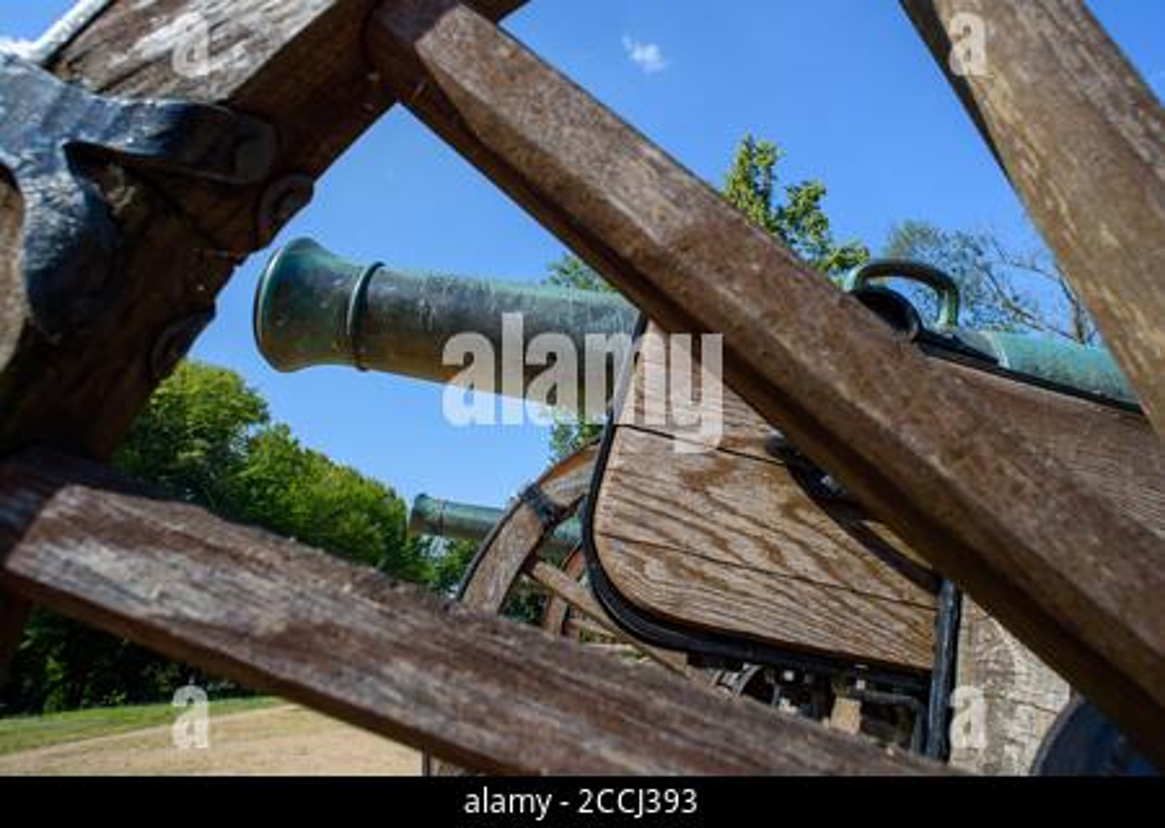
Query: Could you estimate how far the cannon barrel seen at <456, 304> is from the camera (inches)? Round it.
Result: 88
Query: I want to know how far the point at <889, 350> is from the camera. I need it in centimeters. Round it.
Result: 107
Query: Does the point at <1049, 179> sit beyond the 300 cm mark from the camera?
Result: No
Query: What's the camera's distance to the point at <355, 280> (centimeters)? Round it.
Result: 229
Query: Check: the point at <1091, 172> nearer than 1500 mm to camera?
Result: Yes
